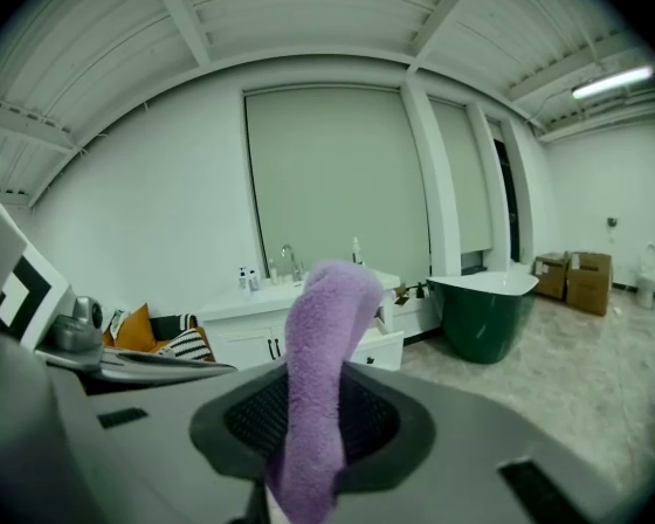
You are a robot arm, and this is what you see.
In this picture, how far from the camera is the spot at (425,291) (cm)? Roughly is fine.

About 146 centimetres.

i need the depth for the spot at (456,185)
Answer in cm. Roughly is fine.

I'd say 162 centimetres.

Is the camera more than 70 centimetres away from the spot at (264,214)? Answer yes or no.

Yes.

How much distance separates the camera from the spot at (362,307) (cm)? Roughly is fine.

Close to 10 centimetres.

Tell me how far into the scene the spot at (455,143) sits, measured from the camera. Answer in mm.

1587 millimetres from the camera.

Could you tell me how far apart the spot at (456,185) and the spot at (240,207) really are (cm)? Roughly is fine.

roughly 211 centimetres

